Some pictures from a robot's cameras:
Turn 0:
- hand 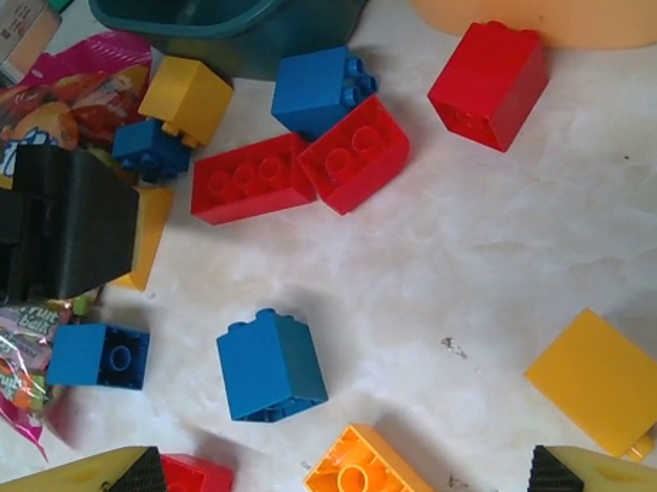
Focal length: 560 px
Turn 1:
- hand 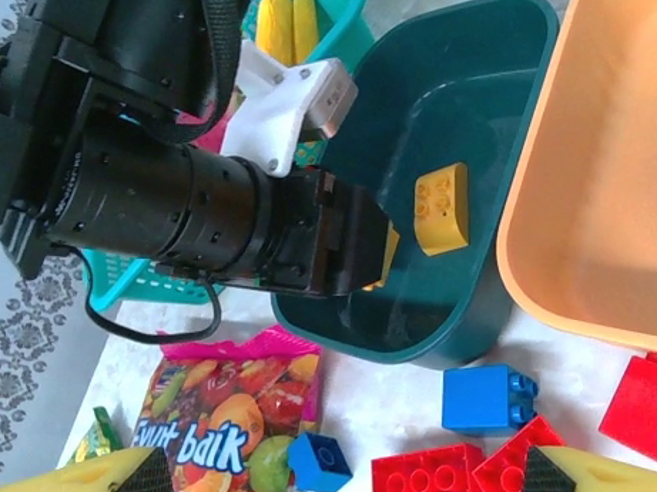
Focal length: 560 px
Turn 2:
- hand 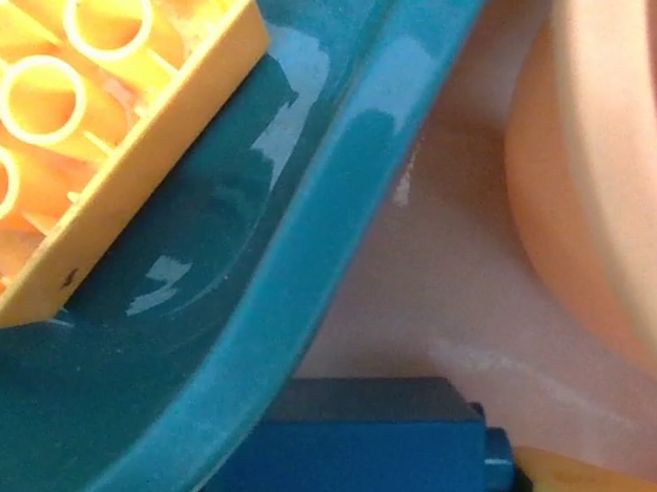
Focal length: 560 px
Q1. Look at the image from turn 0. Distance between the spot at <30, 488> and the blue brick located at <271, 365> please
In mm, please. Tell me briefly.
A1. About 163 mm, straight-line.

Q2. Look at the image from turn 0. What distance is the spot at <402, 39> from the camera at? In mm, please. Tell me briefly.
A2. 295 mm from the camera.

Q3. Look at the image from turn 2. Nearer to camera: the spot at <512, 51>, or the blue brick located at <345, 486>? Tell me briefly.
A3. The blue brick located at <345, 486>, I think.

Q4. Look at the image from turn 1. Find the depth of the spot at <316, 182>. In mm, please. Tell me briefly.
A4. Approximately 271 mm.

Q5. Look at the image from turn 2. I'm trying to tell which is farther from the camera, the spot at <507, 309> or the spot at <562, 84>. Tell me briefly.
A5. The spot at <507, 309> is more distant.

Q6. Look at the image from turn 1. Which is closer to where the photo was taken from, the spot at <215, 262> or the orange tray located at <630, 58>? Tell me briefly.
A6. It looks like the spot at <215, 262> is nearer.

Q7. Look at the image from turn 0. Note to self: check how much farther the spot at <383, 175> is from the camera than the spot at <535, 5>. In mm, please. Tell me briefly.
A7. The spot at <383, 175> is farther by 49 mm.

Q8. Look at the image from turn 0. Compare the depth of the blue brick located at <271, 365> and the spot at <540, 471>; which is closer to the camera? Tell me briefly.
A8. Closer: the spot at <540, 471>

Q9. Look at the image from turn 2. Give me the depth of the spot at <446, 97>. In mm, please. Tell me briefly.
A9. That's 107 mm.

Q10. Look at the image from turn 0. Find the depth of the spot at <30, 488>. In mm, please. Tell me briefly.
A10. Close to 74 mm.

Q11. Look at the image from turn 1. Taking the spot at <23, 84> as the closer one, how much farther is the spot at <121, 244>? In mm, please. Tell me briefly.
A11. My estimate is 41 mm.

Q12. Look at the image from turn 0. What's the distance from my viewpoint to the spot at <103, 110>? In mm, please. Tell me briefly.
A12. Approximately 344 mm.

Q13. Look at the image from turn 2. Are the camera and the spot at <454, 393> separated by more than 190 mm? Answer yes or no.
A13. No

